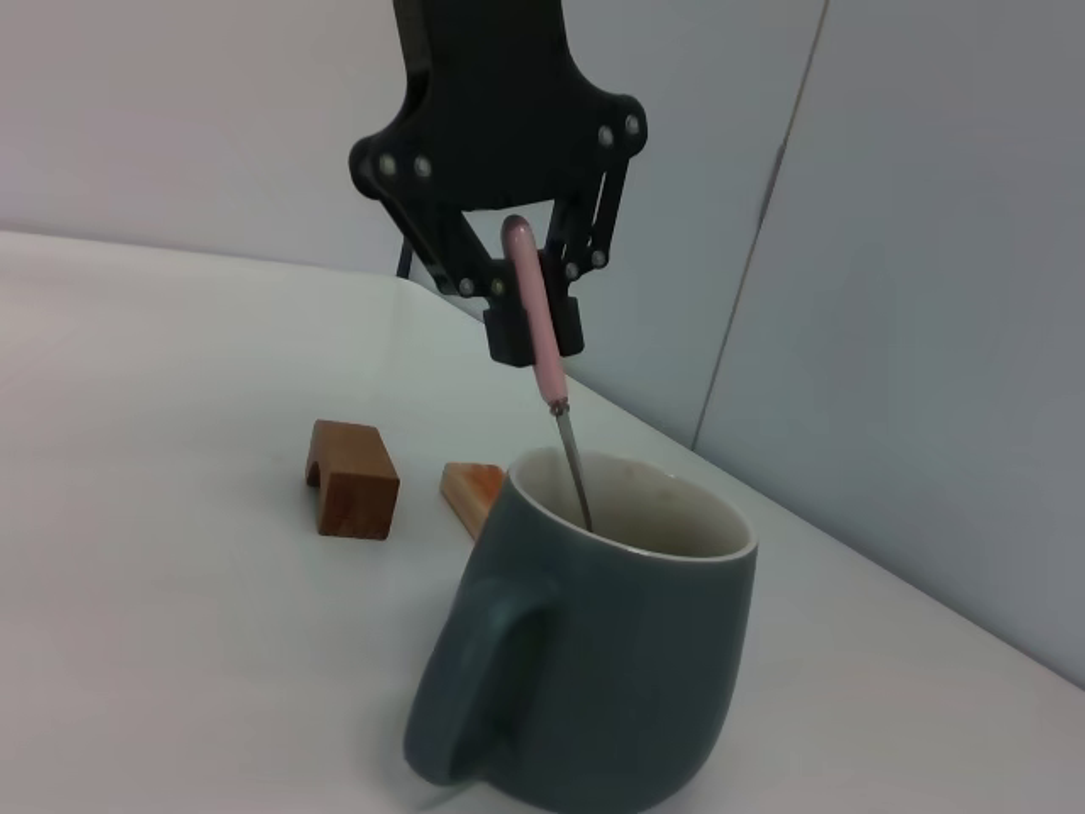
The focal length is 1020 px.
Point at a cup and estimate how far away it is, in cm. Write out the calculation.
Position in the image: (595, 677)
Opposite edges: (456, 595), (732, 687)
Size in the image = √((732 − 456)² + (687 − 595)²) = 291 px
Actual size ≈ 8.6 cm
Depth = focal length × actual size / size in the image = 1020 × 8.6 / 291 = 30.1 cm
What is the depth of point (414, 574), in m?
0.41
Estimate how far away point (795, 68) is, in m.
0.61
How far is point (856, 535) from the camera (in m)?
0.57
